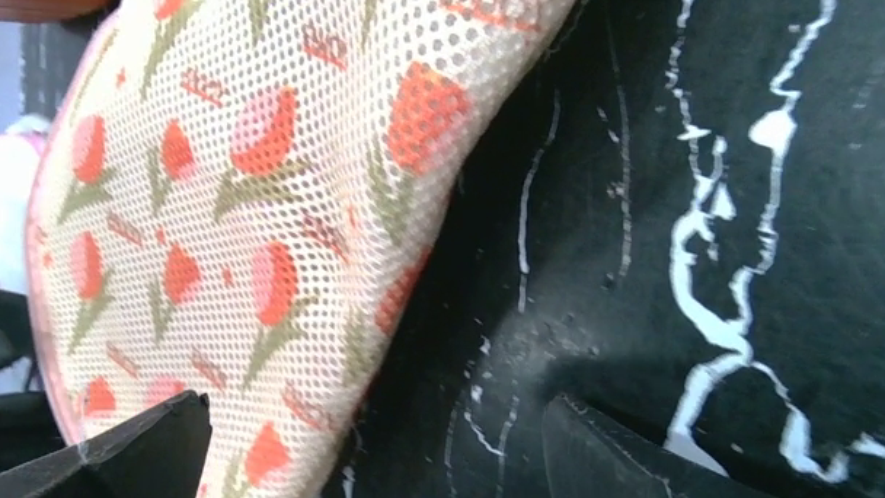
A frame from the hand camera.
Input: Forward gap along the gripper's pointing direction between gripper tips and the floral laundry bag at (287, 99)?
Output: 2.8 in ahead.
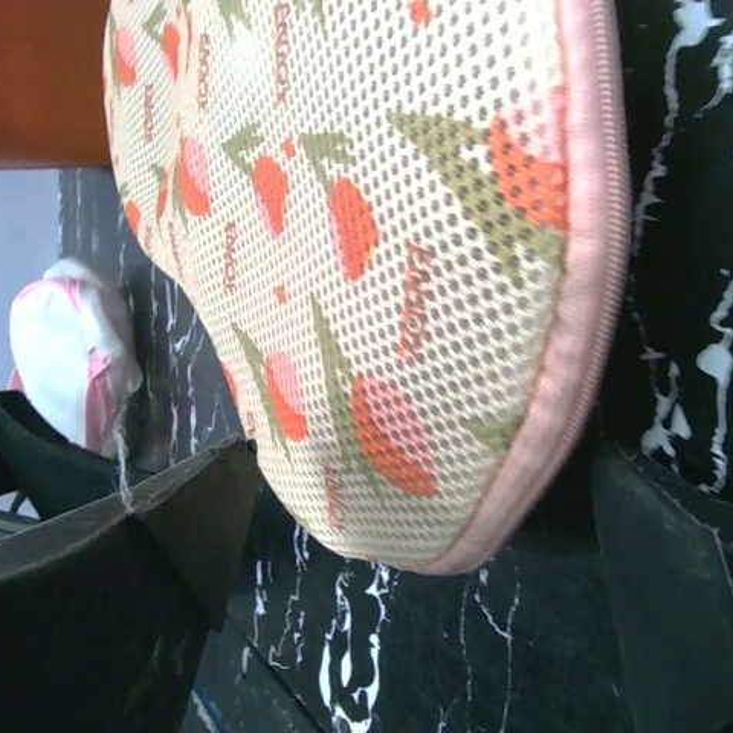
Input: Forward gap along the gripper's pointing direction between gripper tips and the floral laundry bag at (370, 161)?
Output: 1.4 in ahead.
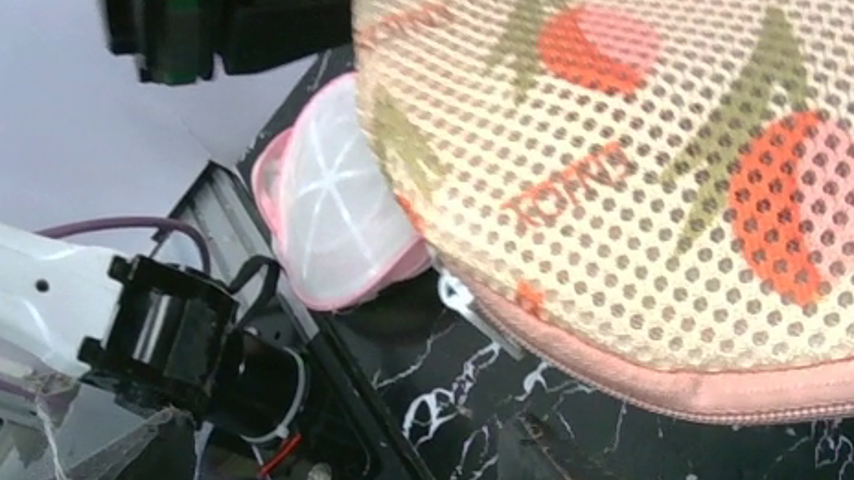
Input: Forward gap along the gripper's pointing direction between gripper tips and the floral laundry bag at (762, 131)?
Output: 0.8 in ahead.
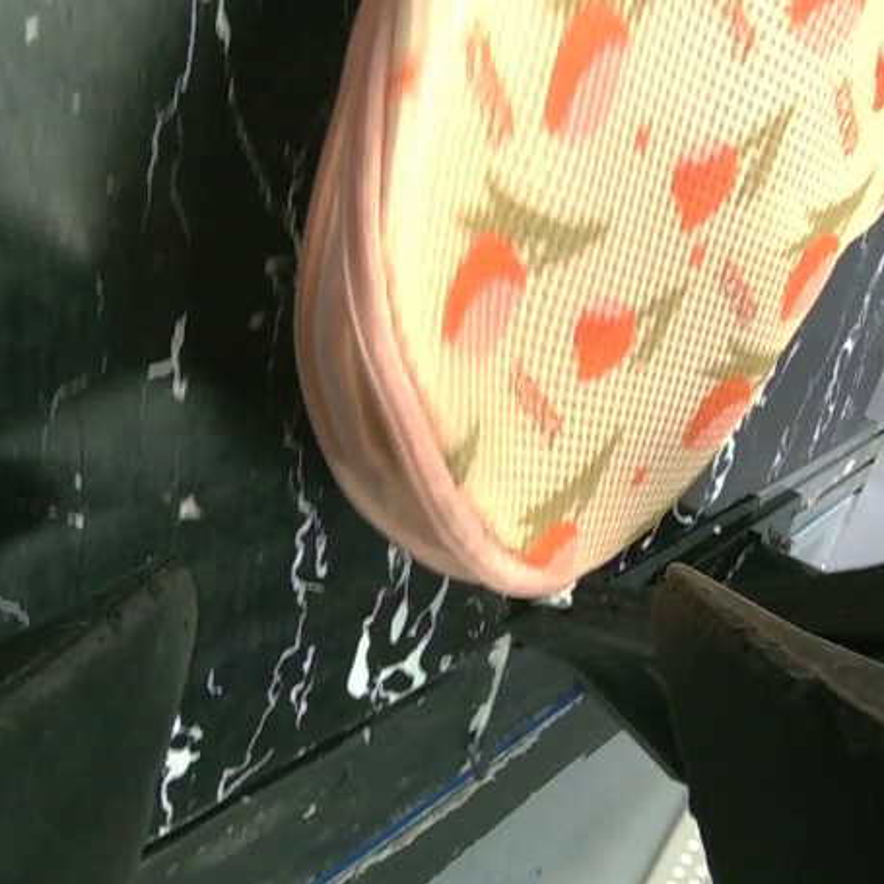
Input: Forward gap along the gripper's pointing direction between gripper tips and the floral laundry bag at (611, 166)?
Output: 2.7 in ahead.
